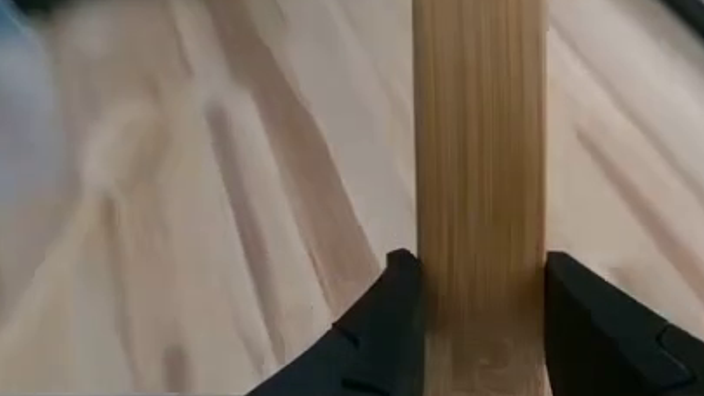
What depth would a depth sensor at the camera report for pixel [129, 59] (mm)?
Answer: ~582 mm
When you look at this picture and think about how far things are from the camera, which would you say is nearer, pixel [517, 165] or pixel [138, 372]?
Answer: pixel [517, 165]
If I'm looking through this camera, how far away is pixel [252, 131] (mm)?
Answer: ~498 mm
